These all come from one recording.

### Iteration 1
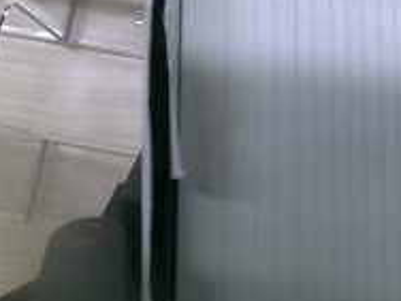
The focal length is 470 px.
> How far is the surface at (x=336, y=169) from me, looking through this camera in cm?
The range from the camera to the surface at (x=336, y=169) is 6.9 cm.

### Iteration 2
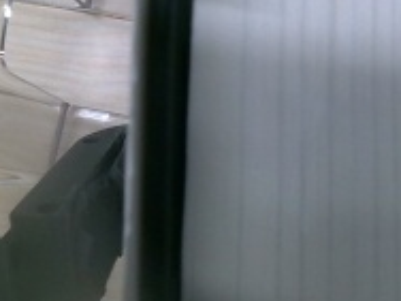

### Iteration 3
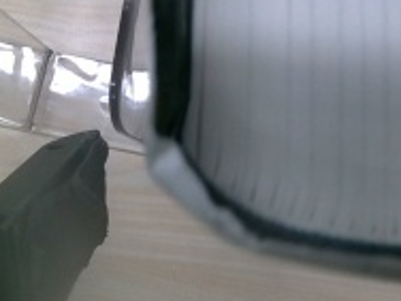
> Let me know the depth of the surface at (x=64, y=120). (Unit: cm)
The distance between the lens and the surface at (x=64, y=120) is 26.4 cm.
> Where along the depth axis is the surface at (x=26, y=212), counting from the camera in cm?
The surface at (x=26, y=212) lies at roughly 7.0 cm from the camera.
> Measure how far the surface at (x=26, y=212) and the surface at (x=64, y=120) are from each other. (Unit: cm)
From the surface at (x=26, y=212) to the surface at (x=64, y=120) it is 20.2 cm.
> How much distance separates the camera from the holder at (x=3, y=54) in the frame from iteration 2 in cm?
The depth of the holder at (x=3, y=54) in the frame from iteration 2 is 27.3 cm.
